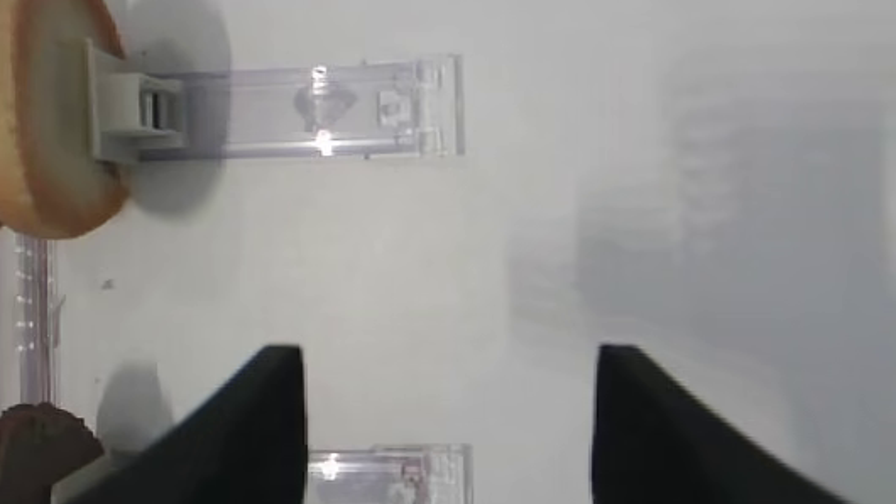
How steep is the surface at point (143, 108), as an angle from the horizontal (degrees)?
87°

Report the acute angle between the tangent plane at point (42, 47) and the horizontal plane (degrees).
84°

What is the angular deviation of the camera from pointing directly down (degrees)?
8°

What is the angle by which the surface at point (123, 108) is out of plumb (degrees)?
72°

